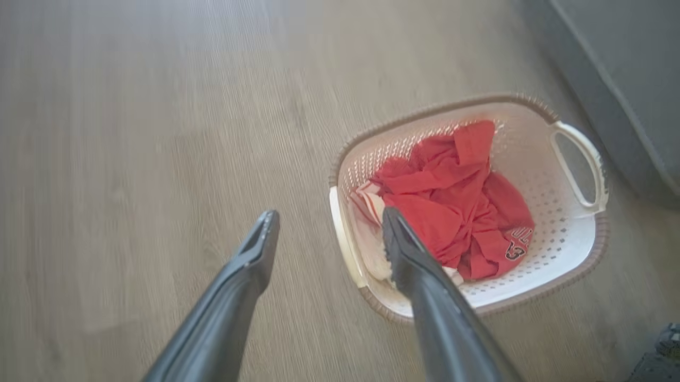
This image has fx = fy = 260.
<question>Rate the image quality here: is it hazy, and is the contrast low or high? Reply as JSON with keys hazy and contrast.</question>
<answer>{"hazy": true, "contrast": "low"}</answer>
<question>Are the camera and the clothes near (x=457, y=201) separated by more than 70cm? Return JSON.</question>
<answer>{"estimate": false}</answer>
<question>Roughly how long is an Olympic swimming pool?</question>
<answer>An Olympic swimming pool is 50 metres long.</answer>
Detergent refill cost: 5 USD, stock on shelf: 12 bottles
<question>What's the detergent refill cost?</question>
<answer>5 USD</answer>
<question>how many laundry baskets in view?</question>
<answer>Just one</answer>
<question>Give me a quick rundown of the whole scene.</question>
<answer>A plastic basket with perforated sides sits on a wood-look floor, with red and some white fabric inside. Two dark gripper fingers reach in from the bottom edge, and part of a grey piece of furniture shows at the upper right.</answer>
